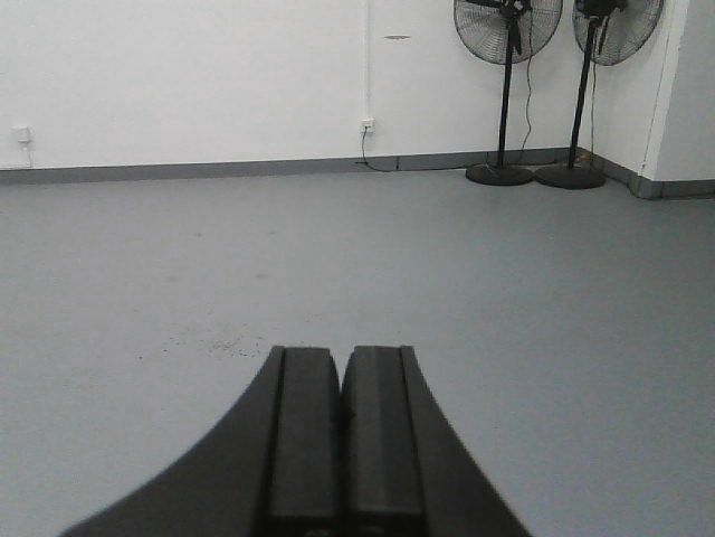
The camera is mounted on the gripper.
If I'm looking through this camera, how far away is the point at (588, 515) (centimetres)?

115.2 cm.

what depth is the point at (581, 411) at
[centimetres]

Roughly 143.7 cm from the viewpoint.

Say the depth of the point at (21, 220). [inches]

108.9 in from the camera.

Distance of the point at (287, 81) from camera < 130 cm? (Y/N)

N

